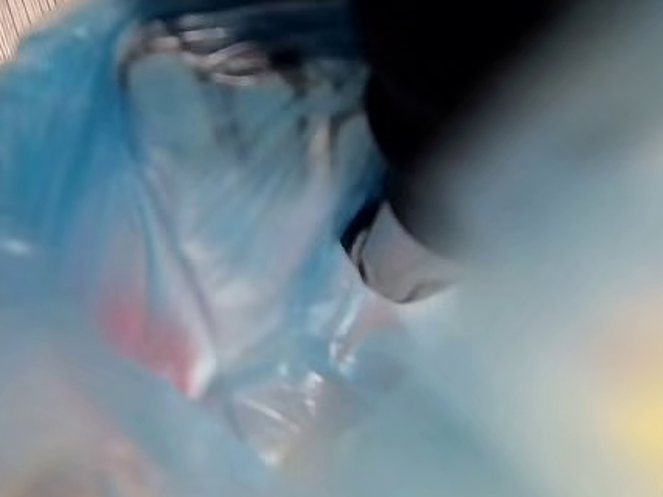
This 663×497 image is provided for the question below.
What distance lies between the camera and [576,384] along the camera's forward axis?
0.11 m

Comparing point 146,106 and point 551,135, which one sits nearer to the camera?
point 551,135

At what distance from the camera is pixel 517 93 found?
6.6 cm

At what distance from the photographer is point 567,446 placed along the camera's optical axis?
11.8 cm

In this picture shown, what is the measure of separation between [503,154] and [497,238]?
20mm

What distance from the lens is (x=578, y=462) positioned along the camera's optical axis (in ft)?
0.39

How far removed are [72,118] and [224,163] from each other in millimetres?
37

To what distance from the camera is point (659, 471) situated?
14.2 centimetres

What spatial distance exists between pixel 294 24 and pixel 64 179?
0.07 metres

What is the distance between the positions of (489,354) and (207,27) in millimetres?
93

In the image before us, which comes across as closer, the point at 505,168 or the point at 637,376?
the point at 505,168

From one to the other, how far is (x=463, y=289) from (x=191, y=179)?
0.06 metres

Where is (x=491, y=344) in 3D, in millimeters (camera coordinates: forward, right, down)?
(109, 37, 22)

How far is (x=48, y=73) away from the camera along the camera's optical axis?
106 mm

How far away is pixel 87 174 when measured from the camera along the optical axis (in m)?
0.11

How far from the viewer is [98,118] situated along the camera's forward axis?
0.340ft

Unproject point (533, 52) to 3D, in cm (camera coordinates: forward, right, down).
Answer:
(6.1, 2.6, -2.5)

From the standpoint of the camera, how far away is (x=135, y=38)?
0.10 metres

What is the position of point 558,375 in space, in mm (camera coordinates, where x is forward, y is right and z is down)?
(112, 54, 30)

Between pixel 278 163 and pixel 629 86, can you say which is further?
pixel 278 163

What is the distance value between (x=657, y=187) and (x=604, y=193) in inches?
0.42
